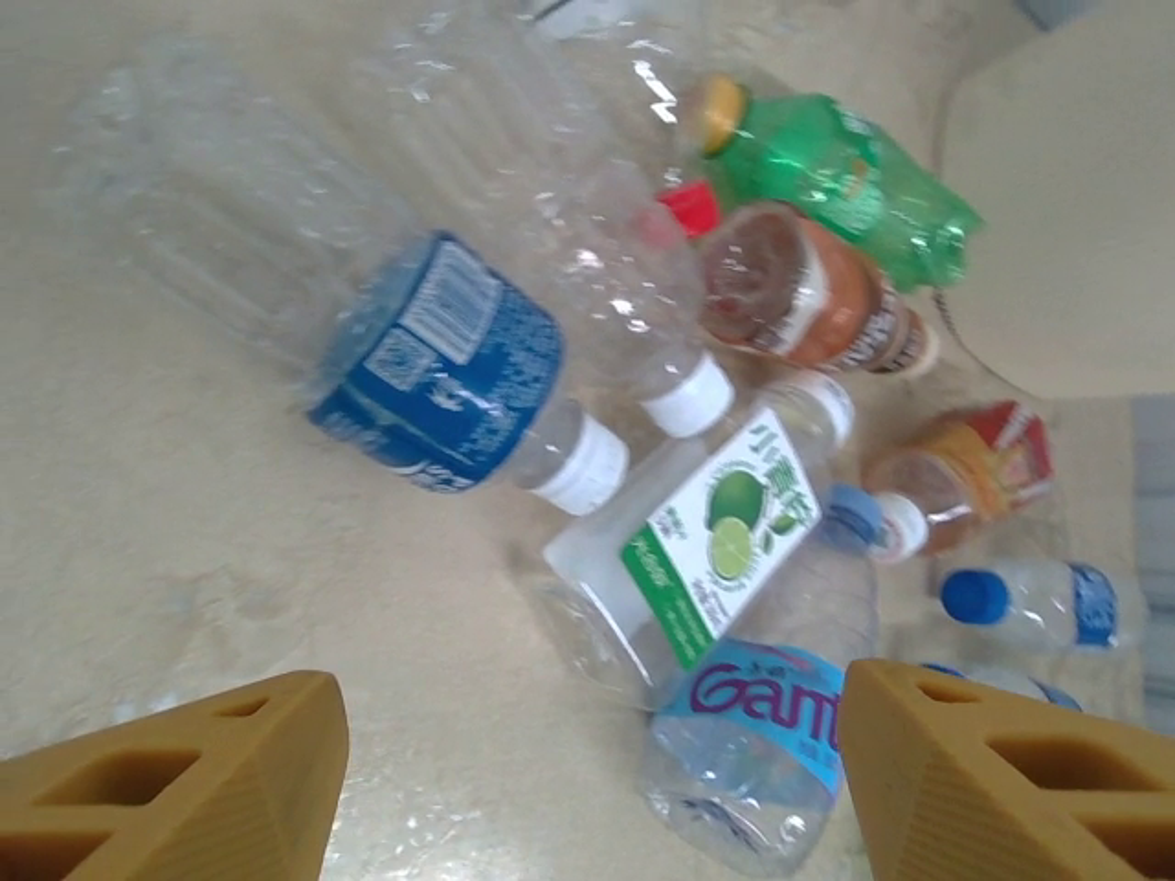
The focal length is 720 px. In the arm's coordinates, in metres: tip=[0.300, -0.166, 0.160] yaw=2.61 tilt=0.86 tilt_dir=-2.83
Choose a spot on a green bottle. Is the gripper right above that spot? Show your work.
Green bottle: at (801, 151)
Spot straight below the gripper: (284, 610)
Offset right in the picture ≈ 0.181 m
Offset up in the picture ≈ 0.182 m
Picture right, in the arm's axes = (cos(yaw), sin(yaw)) = (cos(2.61), sin(2.61)) = (-0.862, 0.507)
Picture up, in the arm's axes = (-sin(yaw), cos(yaw)) = (-0.507, -0.862)
Move = offset right × picture right + offset up × picture up = 0.181 × (-0.862, 0.507) + 0.182 × (-0.507, -0.862) = (-0.248, -0.065) m
Target = tip + move = (0.300, -0.166) + (-0.248, -0.065) = (0.052, -0.231) m
Length of the move = √((-0.248)² + (-0.065)²) = 0.256 m
Lined up (within 0.02 m)? 0.256 ≥ 0.02, so no
